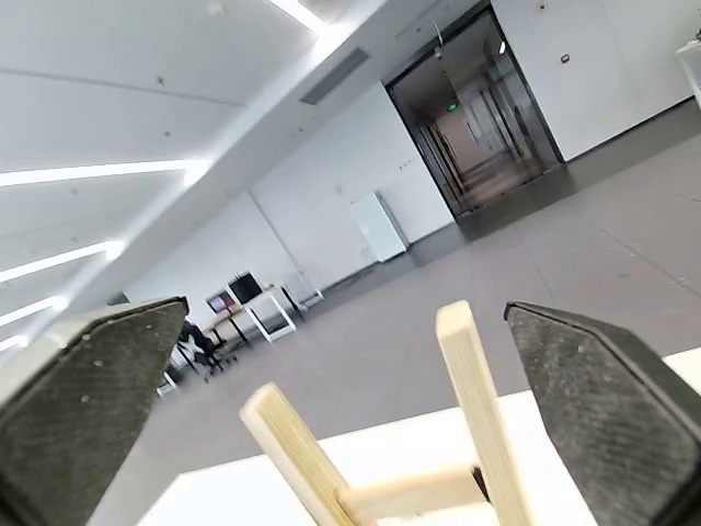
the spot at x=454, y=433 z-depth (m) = 0.43
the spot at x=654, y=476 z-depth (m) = 0.05
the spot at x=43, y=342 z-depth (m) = 0.06
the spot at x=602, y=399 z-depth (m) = 0.06
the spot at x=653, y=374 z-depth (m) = 0.05
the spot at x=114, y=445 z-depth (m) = 0.07
